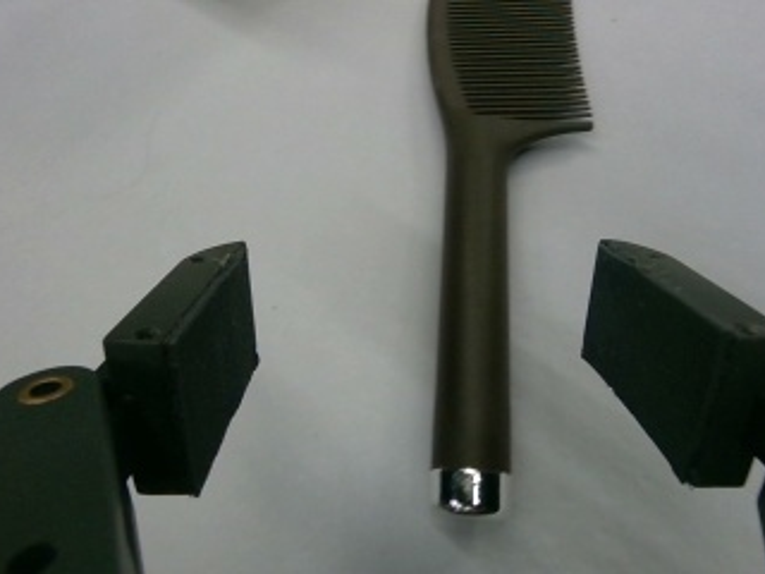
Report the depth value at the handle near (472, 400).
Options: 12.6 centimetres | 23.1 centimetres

12.6 centimetres

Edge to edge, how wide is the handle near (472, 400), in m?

0.017 metres

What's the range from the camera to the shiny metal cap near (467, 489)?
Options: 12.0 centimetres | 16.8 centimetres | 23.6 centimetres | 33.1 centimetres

12.0 centimetres

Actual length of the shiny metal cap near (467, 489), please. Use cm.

1.7 centimetres

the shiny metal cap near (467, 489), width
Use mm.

10 millimetres

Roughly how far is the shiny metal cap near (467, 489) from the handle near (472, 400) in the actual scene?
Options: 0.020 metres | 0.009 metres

0.020 metres

